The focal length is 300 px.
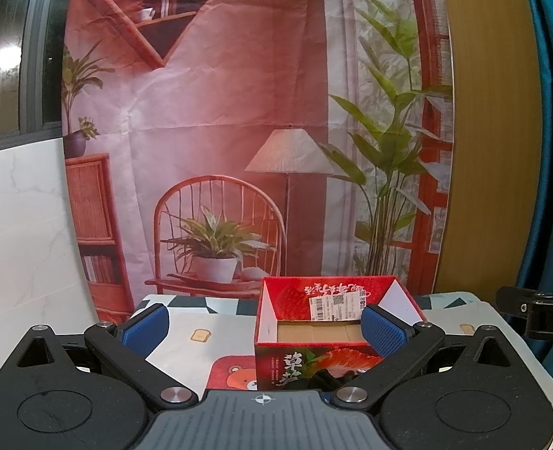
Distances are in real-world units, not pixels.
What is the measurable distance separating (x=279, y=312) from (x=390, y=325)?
59.2 centimetres

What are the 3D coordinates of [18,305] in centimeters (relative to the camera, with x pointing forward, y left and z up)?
(84.4, 105.0, -31.9)

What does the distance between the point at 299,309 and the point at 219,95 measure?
60.2cm

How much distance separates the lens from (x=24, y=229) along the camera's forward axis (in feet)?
2.84

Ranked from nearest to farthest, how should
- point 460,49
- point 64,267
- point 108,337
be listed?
point 108,337 < point 460,49 < point 64,267

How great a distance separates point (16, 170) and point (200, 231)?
31.65 inches

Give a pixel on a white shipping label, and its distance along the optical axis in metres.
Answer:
(335,306), 0.668 metres

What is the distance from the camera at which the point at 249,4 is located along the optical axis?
2.212 feet

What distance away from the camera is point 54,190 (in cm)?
95.7

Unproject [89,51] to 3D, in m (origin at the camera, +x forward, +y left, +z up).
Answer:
(0.722, 0.609, 0.584)

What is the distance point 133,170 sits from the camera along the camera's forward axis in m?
0.84

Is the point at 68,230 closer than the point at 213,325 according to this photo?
No

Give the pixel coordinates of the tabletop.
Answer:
(198, 318)

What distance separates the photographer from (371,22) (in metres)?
0.68

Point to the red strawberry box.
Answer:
(309, 370)

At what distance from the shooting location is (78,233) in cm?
91.7

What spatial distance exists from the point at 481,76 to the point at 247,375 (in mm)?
996

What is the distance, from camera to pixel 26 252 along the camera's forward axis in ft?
2.88

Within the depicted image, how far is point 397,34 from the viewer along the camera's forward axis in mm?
683

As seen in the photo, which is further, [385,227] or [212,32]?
[385,227]
